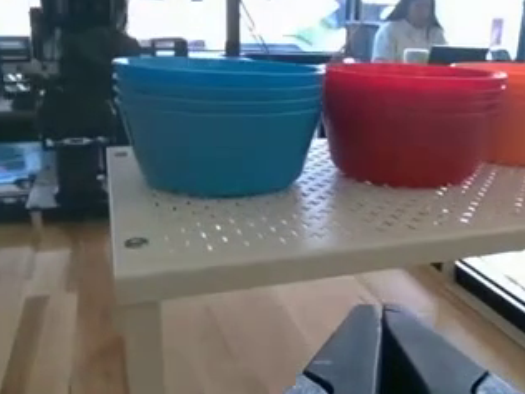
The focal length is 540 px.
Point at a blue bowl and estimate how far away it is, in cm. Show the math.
Position in the image: (210, 155)
Opposite edges: (134, 151), (306, 153)
Span in pixels = √((306 − 134)² + (153 − 151)²) = 172 px
Actual span ≈ 9.0 cm
Distance = focal length × actual span / span in pixels = 540 × 9.0 / 172 = 28.3 cm
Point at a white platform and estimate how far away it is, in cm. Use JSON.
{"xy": [334, 226], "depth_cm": 25.3}
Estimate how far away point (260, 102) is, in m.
0.256
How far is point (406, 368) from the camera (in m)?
0.080
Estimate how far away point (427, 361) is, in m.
0.078
